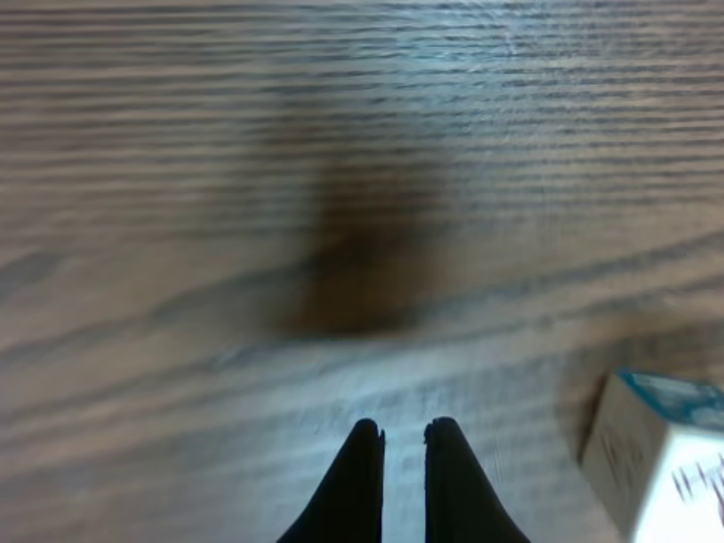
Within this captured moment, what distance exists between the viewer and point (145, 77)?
110mm

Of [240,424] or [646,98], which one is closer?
[646,98]

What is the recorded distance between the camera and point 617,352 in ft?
0.392

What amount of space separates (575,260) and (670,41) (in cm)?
5.2

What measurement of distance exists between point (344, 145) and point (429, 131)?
19mm

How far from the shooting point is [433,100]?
10.8 cm

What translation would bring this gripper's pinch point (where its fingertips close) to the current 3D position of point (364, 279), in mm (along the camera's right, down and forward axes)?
(-5, -32, 23)

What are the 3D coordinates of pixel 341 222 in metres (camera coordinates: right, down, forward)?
(-0.005, -0.011, 0.115)

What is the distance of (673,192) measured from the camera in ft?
0.360

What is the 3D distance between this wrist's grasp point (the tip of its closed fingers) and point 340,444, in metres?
0.037

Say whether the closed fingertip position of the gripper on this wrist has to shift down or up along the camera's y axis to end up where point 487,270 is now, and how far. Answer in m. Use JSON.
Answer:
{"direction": "up", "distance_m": 0.034}

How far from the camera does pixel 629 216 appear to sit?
112mm

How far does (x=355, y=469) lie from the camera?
0.072 metres

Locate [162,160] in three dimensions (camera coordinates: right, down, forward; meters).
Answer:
(-0.045, -0.025, 0.113)

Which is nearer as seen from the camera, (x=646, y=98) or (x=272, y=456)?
(x=646, y=98)

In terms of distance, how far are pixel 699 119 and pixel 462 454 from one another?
0.306 feet

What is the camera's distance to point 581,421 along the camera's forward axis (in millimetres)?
124

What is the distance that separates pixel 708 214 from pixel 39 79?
0.155 meters

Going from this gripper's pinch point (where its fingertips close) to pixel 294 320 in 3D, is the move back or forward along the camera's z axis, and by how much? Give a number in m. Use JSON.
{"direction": "forward", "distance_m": 0.026}

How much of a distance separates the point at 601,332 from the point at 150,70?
0.121m

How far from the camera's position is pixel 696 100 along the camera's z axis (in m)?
0.105

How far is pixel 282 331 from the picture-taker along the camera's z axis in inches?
4.78

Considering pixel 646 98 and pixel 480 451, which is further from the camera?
pixel 480 451

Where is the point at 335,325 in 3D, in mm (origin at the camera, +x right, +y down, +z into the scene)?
(-6, 13, 121)

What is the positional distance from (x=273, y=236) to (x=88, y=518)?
0.306 feet
